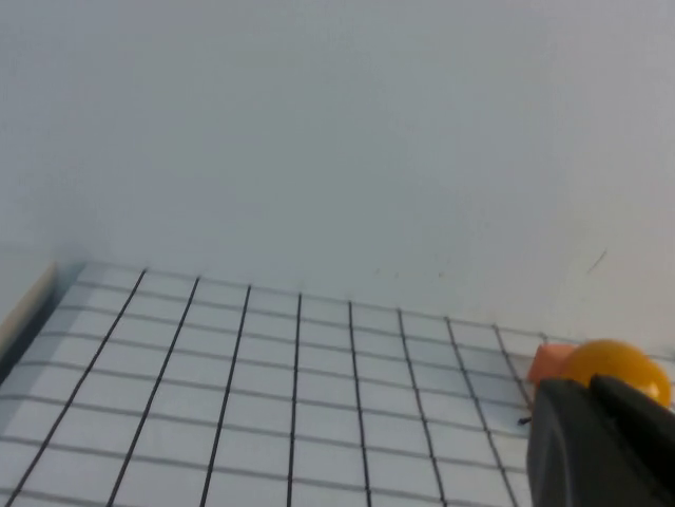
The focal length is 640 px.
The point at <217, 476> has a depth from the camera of 15 inches.
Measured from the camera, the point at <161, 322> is 21 inches away.
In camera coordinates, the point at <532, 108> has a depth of 20 inches.
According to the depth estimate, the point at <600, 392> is 4 inches from the camera.
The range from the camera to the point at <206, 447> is 16 inches.
